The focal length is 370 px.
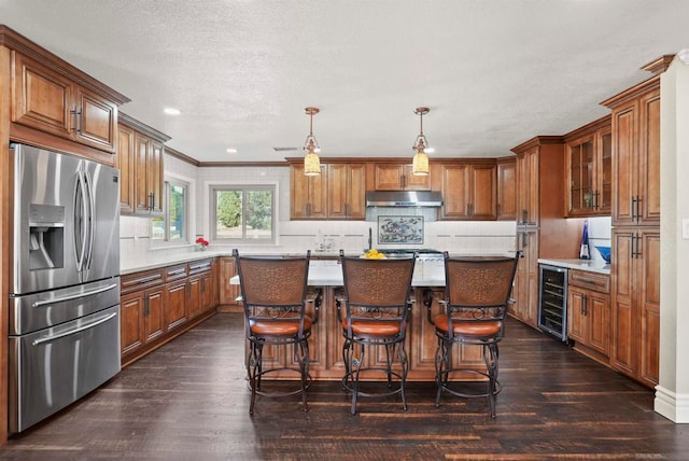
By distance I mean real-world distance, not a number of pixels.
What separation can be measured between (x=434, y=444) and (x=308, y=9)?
2.49 metres

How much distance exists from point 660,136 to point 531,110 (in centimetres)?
110

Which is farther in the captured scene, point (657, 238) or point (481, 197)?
point (481, 197)

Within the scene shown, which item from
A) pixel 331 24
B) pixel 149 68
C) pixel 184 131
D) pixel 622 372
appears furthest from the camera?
pixel 184 131

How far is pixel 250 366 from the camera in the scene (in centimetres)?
300

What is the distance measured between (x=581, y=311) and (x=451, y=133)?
7.67 feet

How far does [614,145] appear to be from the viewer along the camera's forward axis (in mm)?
3248

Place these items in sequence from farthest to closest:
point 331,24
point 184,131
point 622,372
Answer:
1. point 184,131
2. point 622,372
3. point 331,24

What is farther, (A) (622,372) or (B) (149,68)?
(A) (622,372)

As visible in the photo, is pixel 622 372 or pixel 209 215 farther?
pixel 209 215

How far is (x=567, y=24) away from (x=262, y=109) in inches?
97.1

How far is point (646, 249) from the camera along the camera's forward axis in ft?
9.43

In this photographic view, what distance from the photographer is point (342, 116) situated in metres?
3.74

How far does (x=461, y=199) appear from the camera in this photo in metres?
5.95

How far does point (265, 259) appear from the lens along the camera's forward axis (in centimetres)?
235

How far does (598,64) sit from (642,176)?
993 millimetres

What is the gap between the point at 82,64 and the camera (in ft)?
8.41

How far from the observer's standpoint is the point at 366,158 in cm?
590

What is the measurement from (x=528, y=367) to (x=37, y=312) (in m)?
3.79

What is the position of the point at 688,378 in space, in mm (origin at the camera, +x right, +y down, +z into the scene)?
(2250, 968, 2447)

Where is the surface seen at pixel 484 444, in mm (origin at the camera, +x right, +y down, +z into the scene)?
(819, 1245, 2180)

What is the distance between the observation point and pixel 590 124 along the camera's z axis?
4023 mm

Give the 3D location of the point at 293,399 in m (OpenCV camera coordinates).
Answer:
(-0.37, 1.23, 2.74)
